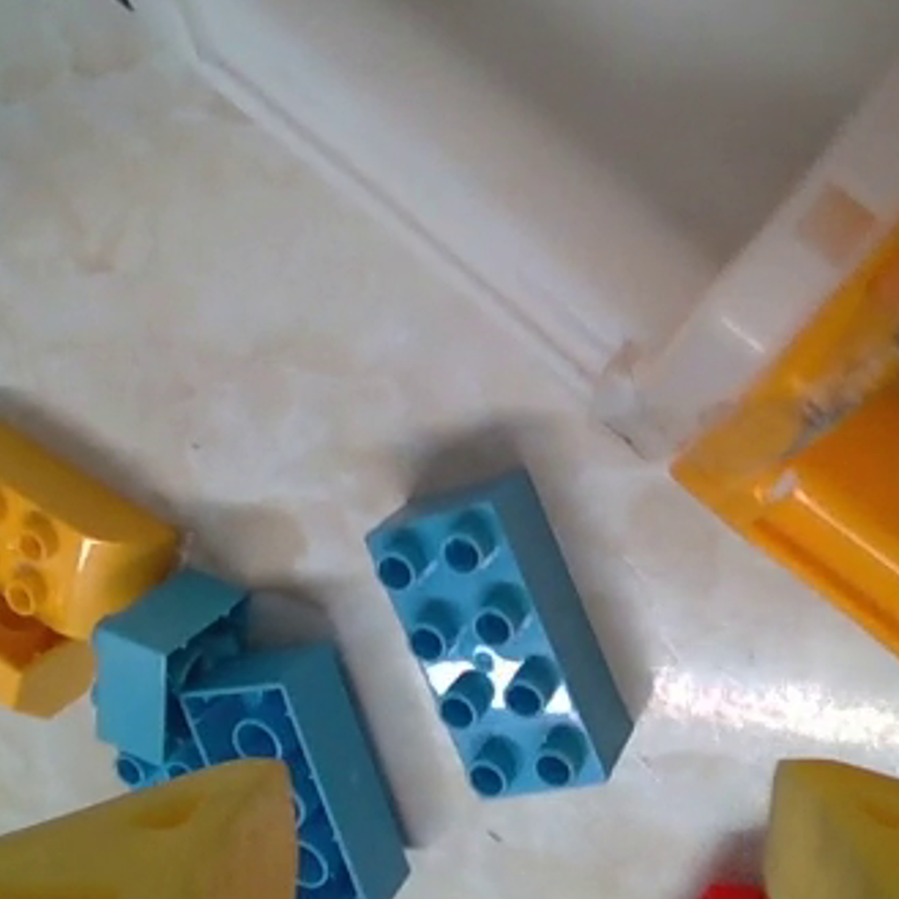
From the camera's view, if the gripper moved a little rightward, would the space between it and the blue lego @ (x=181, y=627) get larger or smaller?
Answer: larger
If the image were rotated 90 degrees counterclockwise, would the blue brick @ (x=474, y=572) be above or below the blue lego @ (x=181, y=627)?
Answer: above
